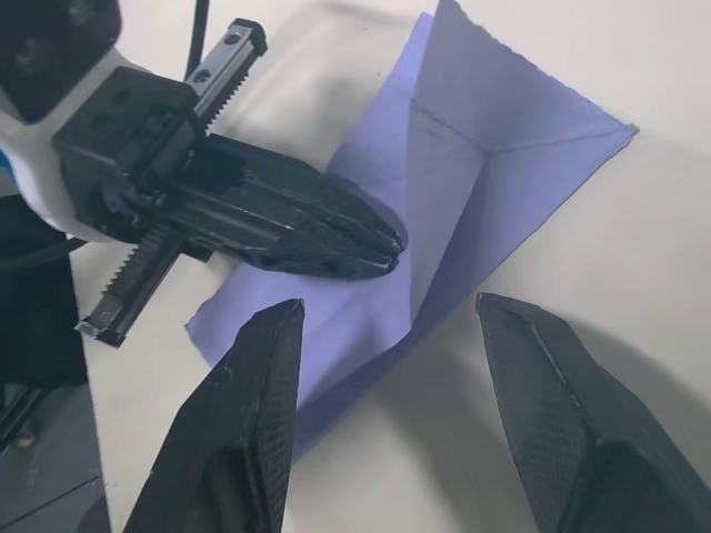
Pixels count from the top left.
Question: If you measured from the camera, would the point at 244,128 or the point at 344,349 be closer?
Answer: The point at 344,349.

Question: What's the distance to the paper located at 478,167 from the camera position? A rough figure will do. Spell it out.
Answer: Twelve centimetres.

Question: Can you tell how far the point at 506,423 is from the camera? A rough figure will do. Spell it out.
Answer: Nine centimetres.

Question: closer to camera: the point at 237,51 or the point at 328,426?
Answer: The point at 328,426.

Question: I need the actual distance from the point at 328,426 to the paper located at 478,167, not the on-screen one. A rough figure will do. Spell it out.
Answer: Nine centimetres.

Question: Depth estimate for the point at 666,148, please. A rough figure will do. Spell it out.
Answer: Eleven centimetres.

Question: please estimate depth for the point at 453,420
A rough figure will do. Spell it out.
Answer: Eleven centimetres.

